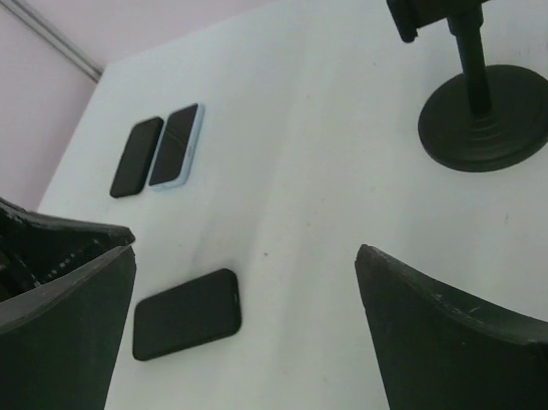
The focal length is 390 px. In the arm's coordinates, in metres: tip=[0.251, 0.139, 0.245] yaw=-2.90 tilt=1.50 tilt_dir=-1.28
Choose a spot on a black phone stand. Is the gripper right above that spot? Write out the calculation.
Black phone stand: at (494, 114)
Going straight down, the gripper lands at: (408, 366)
Gap right in the picture ≈ 0.125 m
Gap up in the picture ≈ 0.194 m
Picture right, in the arm's axes = (cos(yaw), sin(yaw)) = (cos(-2.90), sin(-2.90)) = (-0.971, -0.239)
Picture up, in the arm's axes = (-sin(yaw), cos(yaw)) = (0.239, -0.971)
Move = gap right · picture right + gap up · picture up = 0.125 · (-0.971, -0.239) + 0.194 · (0.239, -0.971) = (-0.075, -0.218) m
New position = tip + move = (0.251, 0.139) + (-0.075, -0.218) = (0.176, -0.079) m
Length of the move = √((-0.075)² + (-0.218)²) = 0.231 m
Lined up (within 0.02 m)? 0.231 ≥ 0.02, so no
